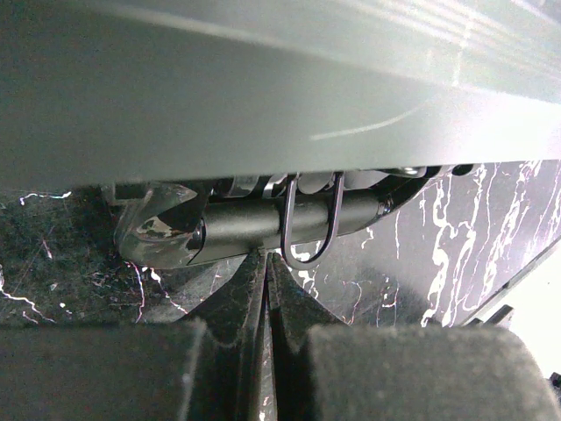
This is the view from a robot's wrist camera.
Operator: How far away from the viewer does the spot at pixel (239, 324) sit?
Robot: Approx. 3.0 inches
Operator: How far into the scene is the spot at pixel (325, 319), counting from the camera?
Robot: Approx. 3.2 inches
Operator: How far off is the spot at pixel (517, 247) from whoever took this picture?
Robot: Approx. 16.0 inches
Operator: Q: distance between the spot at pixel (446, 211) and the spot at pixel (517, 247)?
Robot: Approx. 7.6 inches
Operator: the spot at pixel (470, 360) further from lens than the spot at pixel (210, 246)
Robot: Nope
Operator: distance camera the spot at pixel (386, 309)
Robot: Approx. 10.4 inches
